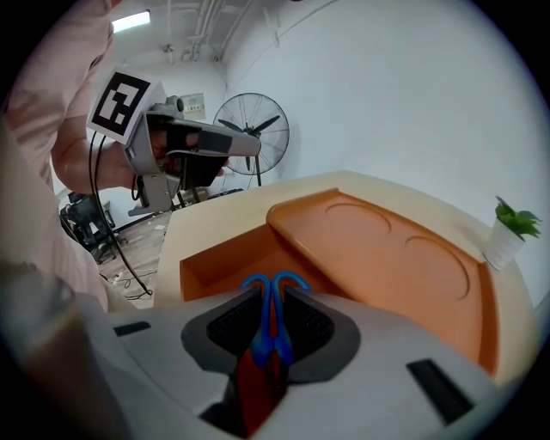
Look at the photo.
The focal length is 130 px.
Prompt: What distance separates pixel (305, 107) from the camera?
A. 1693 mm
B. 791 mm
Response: B.

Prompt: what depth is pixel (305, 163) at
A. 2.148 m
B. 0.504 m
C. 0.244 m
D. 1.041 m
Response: D.

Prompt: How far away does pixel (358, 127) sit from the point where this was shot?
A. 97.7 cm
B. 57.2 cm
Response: B.

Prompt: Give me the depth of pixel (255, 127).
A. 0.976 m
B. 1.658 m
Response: A.

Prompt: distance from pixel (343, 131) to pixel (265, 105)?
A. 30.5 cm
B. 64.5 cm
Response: B.

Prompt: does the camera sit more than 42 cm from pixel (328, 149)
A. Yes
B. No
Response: A.

